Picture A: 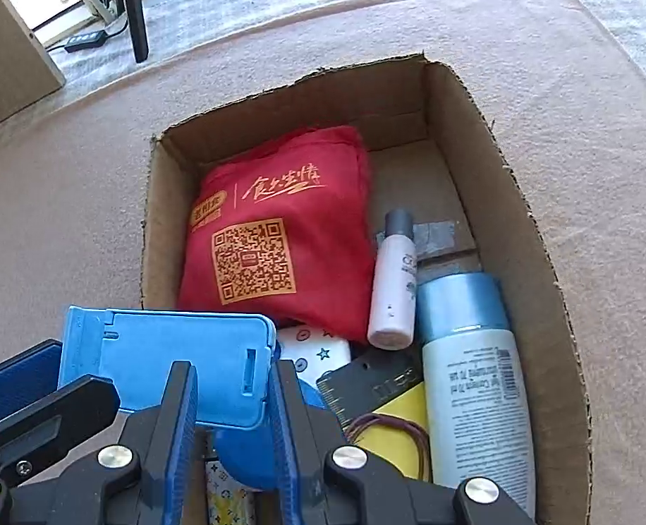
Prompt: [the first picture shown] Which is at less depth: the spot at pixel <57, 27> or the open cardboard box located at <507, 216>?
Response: the open cardboard box located at <507, 216>

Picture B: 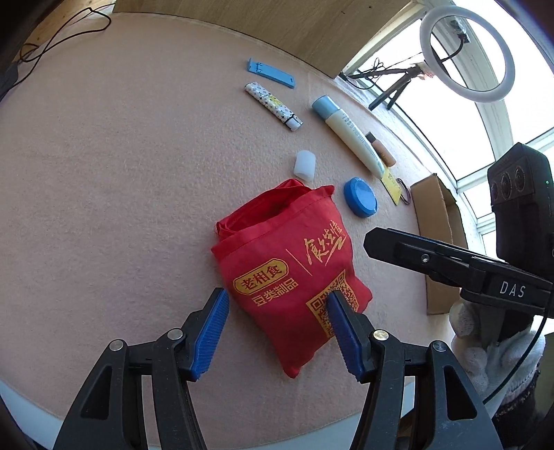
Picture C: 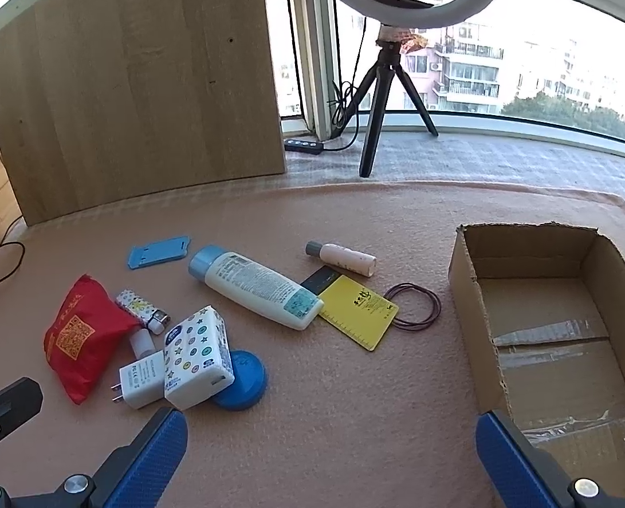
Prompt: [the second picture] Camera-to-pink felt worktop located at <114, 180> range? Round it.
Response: about 0.12 m

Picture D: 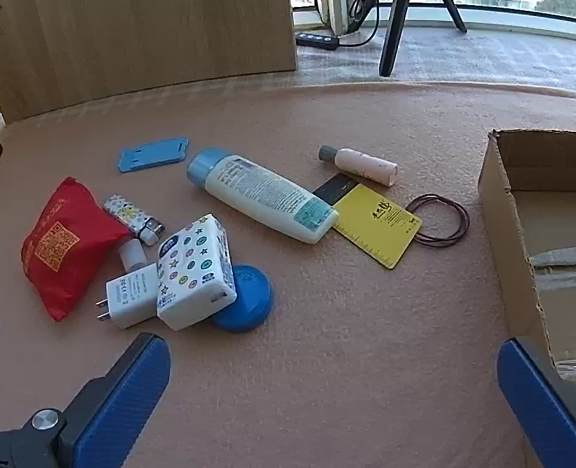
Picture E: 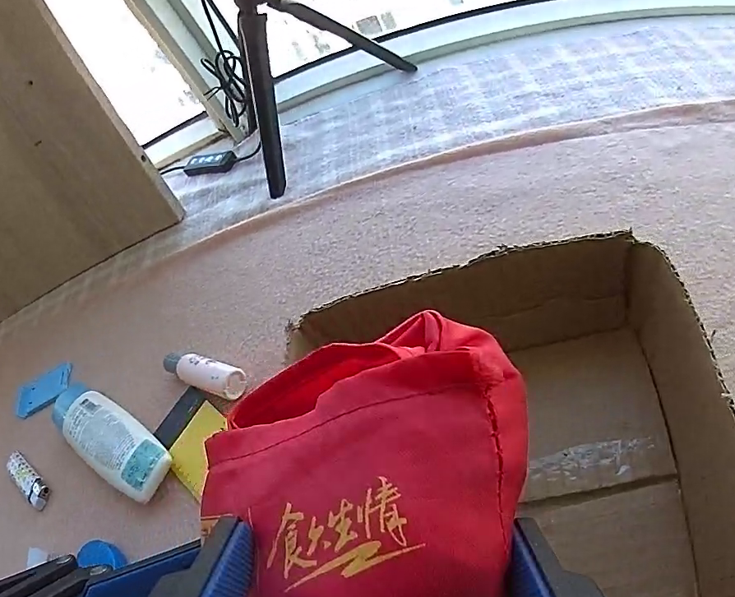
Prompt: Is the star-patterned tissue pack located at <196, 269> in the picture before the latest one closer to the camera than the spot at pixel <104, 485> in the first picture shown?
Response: no

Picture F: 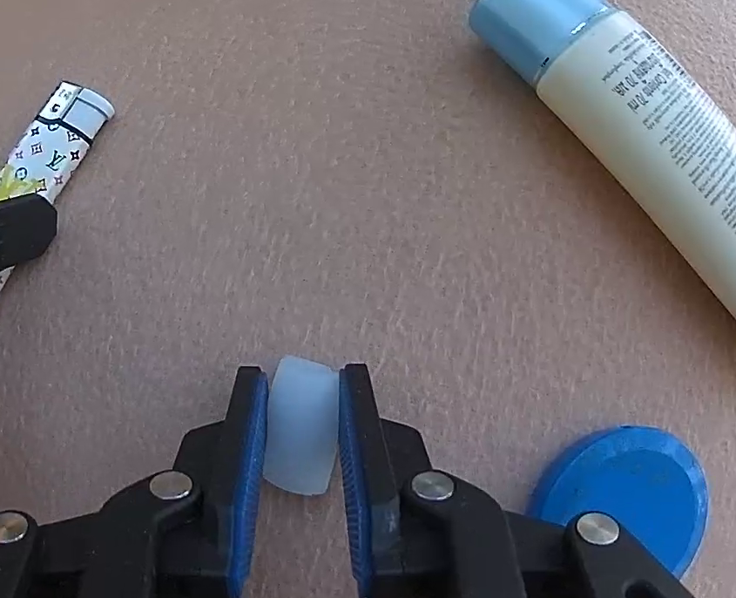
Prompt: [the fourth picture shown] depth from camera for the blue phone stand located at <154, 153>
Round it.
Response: about 0.40 m

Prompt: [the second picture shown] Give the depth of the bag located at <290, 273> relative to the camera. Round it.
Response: about 0.12 m

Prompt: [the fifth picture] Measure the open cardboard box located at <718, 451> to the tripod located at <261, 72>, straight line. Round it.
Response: about 0.39 m

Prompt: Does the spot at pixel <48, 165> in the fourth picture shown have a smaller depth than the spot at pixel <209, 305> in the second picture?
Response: no

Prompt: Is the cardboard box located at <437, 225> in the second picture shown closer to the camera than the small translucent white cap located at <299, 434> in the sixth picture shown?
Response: no

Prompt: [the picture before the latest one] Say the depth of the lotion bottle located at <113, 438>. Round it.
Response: about 0.30 m

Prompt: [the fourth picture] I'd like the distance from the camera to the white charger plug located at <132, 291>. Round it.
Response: about 0.28 m

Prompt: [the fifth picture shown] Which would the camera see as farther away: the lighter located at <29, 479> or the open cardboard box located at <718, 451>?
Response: the lighter

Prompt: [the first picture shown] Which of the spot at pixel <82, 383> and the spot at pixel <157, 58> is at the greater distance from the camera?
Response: the spot at pixel <157, 58>

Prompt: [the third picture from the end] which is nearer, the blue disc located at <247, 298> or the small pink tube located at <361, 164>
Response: the blue disc

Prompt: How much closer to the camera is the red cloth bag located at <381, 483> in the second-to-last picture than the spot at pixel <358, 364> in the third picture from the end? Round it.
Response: 0.14 m

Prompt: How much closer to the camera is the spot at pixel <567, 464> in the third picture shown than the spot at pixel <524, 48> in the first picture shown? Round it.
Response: 0.11 m

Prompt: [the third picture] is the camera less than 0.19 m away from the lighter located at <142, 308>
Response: no

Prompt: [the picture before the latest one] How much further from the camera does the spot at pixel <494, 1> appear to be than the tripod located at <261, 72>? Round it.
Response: about 0.08 m

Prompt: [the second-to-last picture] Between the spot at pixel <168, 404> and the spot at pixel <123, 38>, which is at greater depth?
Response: the spot at pixel <123, 38>

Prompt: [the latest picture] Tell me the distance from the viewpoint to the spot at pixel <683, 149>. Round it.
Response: about 0.12 m

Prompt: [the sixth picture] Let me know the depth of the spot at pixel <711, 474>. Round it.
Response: about 0.13 m

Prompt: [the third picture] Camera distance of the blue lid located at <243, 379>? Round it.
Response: about 0.26 m

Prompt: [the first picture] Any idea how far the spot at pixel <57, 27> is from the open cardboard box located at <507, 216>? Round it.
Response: about 0.59 m

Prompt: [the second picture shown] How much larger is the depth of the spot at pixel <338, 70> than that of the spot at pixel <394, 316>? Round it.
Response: about 0.13 m

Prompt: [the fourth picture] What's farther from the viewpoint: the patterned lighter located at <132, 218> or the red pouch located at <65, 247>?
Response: the patterned lighter

